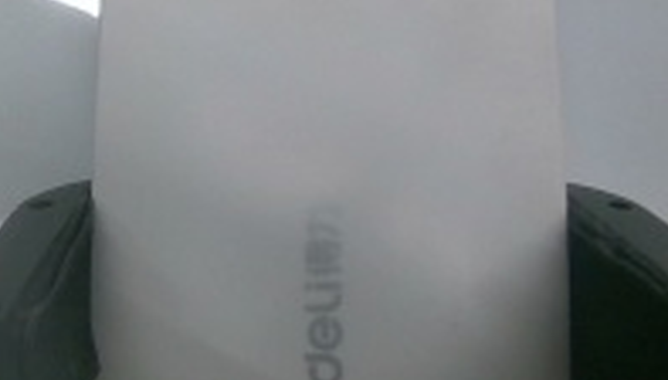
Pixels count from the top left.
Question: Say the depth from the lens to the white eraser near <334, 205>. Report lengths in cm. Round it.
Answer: Roughly 9 centimeters

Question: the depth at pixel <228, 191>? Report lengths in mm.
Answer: Roughly 88 millimeters

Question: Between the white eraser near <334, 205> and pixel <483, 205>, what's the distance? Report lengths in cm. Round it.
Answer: Roughly 2 centimeters

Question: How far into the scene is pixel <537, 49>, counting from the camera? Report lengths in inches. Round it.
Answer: Roughly 4 inches

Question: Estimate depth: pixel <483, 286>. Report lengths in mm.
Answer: Roughly 90 millimeters

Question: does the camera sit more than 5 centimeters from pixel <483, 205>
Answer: Yep

